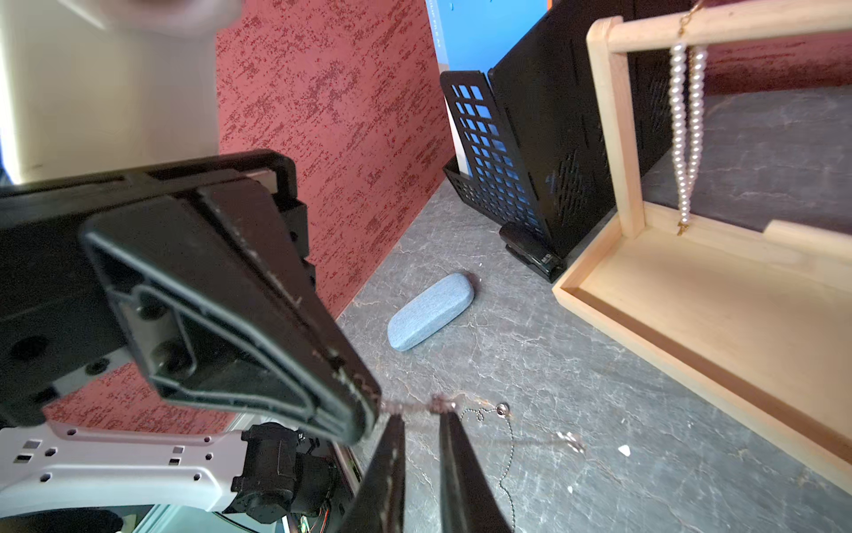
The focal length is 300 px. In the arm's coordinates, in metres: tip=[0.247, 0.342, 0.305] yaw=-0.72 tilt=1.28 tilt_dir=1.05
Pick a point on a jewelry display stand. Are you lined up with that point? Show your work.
Jewelry display stand: at (726, 302)
Spot straight below the gripper: (422, 431)
Offset right in the picture ≈ 0.178 m
Offset up in the picture ≈ 0.152 m
Picture right, in the arm's axes = (cos(yaw), sin(yaw)) = (cos(-0.72), sin(-0.72)) = (0.752, -0.659)
Picture up, in the arm's axes = (-sin(yaw), cos(yaw)) = (0.659, 0.752)
Move = offset right * picture right + offset up * picture up = 0.178 * (0.752, -0.659) + 0.152 * (0.659, 0.752) = (0.234, -0.003) m
Target = tip + move = (0.247, 0.342) + (0.234, -0.003) = (0.481, 0.339) m
Distance to move = sqrt(0.234^2 + (-0.003)^2) = 0.234 m
Lined up (within 0.02 m)? 0.234 >= 0.02, so no
